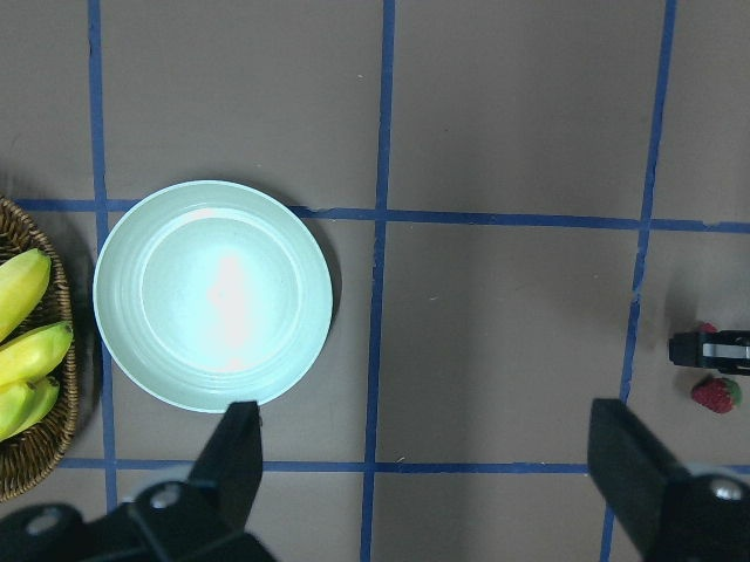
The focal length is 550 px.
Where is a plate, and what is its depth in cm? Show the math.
Position in the image: (212, 294)
Edges: (96, 319), (328, 272)
Apparent span = √((328 - 96)² + (319 - 272)²) = 237 px
Real span ≈ 19.4 cm
Distance = focal length × real span / apparent span = 550 × 19.4 / 237 = 45.0 cm
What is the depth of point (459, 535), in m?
0.530
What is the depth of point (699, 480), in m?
0.103
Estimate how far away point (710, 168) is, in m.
0.484
